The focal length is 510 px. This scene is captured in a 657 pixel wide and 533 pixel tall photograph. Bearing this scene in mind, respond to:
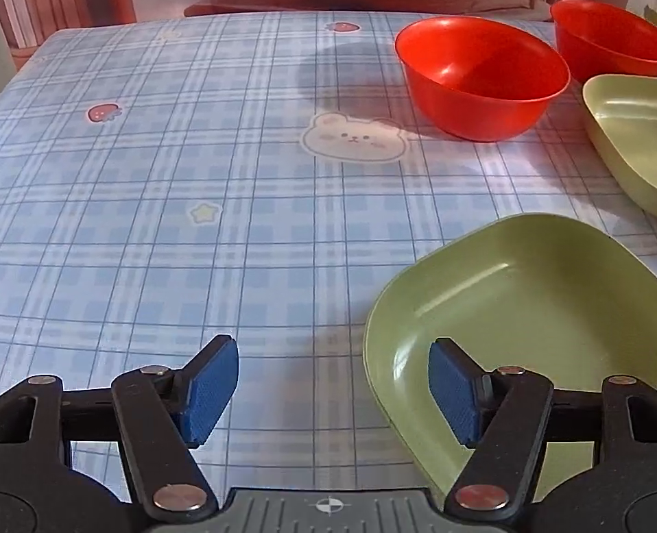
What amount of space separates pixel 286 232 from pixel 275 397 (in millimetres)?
99

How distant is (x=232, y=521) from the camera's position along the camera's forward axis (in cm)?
5.8

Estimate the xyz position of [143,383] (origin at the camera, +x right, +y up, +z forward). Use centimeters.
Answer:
(-3.6, -2.3, 9.4)

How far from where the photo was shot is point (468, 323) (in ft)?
0.785

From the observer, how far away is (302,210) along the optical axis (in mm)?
296

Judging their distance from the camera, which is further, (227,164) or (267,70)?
(267,70)

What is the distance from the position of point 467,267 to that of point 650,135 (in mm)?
232

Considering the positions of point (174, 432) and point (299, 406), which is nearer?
point (174, 432)

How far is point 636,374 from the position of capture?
21.4 cm

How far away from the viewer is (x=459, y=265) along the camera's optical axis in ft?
0.781

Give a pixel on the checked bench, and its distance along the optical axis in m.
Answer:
(134, 186), 0.310 m

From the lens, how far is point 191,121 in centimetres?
35.3

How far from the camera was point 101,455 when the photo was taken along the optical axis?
0.202 metres

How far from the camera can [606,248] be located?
0.233 meters

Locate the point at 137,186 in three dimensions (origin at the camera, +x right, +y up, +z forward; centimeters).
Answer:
(-12.2, 5.0, 31.0)

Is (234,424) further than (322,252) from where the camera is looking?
No

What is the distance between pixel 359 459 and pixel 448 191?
0.172 metres

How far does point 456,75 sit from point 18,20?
583mm
